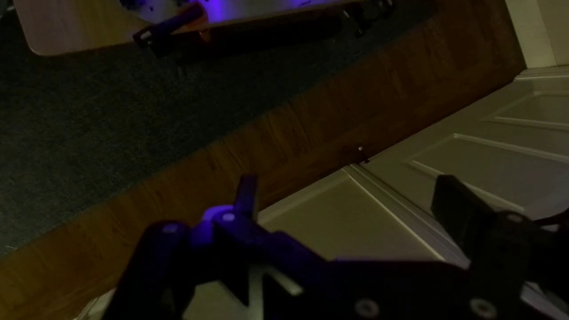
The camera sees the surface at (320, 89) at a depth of 1.430 meters.
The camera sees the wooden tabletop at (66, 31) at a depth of 0.470 meters.
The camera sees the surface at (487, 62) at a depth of 1.489 meters.
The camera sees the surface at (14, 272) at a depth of 1.464 meters.
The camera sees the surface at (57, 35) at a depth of 0.469 meters.
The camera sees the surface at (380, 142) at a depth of 1.506 meters.
